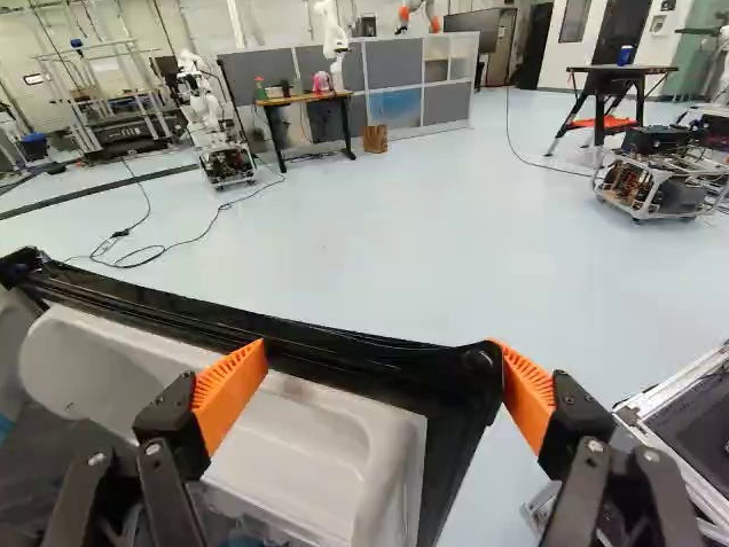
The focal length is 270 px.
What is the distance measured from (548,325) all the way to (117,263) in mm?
2769

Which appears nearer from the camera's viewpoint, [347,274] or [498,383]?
[498,383]

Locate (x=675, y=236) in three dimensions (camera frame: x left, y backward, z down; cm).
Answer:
(-199.1, -162.8, -23.7)

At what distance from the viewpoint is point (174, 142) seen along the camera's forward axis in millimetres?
5065

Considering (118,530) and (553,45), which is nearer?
(118,530)

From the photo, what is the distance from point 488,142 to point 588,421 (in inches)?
168.94

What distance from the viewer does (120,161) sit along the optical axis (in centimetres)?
474.3

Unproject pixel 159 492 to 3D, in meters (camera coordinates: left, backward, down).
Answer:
(0.066, -0.086, 0.071)

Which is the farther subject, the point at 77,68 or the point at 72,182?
the point at 77,68

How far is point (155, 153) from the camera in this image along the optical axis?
4927 millimetres

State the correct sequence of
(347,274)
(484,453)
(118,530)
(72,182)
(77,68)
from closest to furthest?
(118,530)
(484,453)
(347,274)
(72,182)
(77,68)

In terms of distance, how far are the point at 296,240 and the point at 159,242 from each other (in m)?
1.14

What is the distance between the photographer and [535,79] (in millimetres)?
7092

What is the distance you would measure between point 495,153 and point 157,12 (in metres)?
7.28

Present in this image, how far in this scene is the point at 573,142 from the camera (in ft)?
10.82

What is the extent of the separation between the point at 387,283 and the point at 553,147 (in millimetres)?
2833

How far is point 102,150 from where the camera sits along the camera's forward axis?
15.622 ft

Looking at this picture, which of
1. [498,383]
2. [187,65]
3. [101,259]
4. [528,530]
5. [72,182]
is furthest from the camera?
[72,182]

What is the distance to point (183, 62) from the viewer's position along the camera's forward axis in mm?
2488

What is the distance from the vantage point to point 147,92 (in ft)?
16.57

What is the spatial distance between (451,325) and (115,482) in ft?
4.14

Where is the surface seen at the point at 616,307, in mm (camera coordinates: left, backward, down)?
(-1187, -1222, 162)

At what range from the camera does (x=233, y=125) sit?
10.062ft
